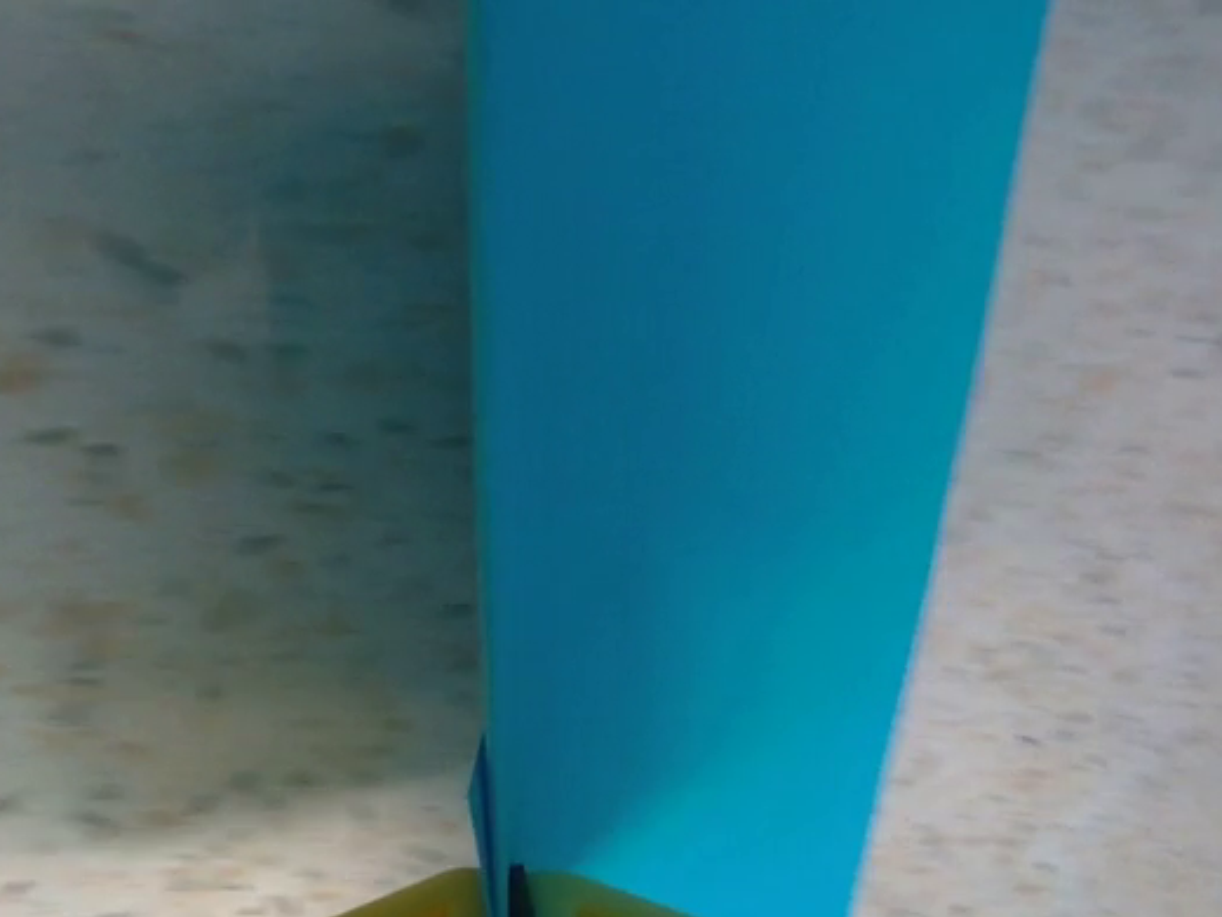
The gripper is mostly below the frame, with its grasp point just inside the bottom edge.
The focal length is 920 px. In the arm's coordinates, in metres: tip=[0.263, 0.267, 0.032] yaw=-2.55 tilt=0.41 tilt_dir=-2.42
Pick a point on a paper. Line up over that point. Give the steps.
Paper: at (732, 424)
Spot straight below the gripper: (441, 796)
Gap right in the picture: about 0.036 m
Gap up in the picture: about 0.042 m
Picture right, in the arm's axes = (cos(yaw), sin(yaw)) = (cos(-2.55), sin(-2.55)) = (-0.830, -0.558)
Picture up, in the arm's axes = (-sin(yaw), cos(yaw)) = (0.558, -0.830)
Move = gap right * picture right + gap up * picture up = 0.036 * (-0.830, -0.558) + 0.042 * (0.558, -0.830) = (-0.006, -0.055) m
New position = tip + move = (0.263, 0.267) + (-0.006, -0.055) = (0.257, 0.212) m
Distance to move = sqrt((-0.006)^2 + (-0.055)^2) = 0.055 m
Lined up before moving (within 0.02 m)? 0.055 >= 0.02, so no
